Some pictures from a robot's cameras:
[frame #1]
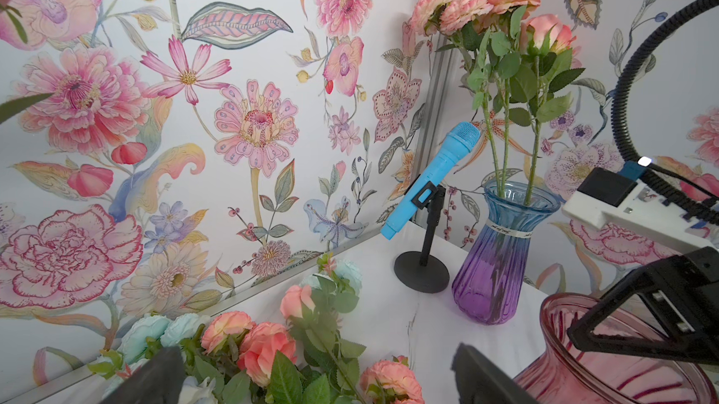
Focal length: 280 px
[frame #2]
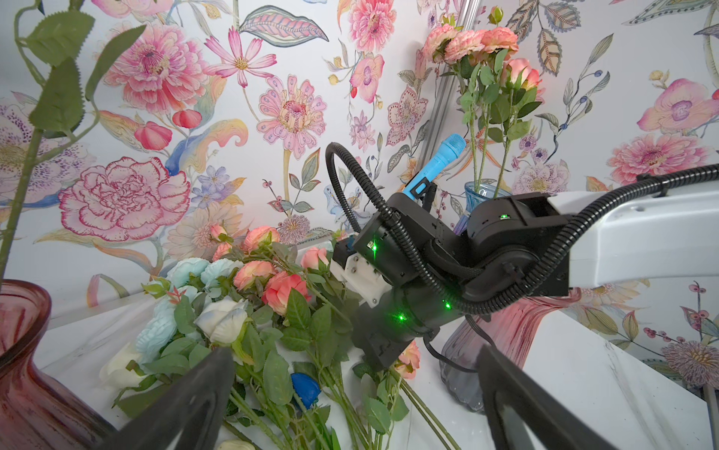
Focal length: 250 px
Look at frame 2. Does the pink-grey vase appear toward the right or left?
right
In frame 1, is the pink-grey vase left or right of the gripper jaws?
right
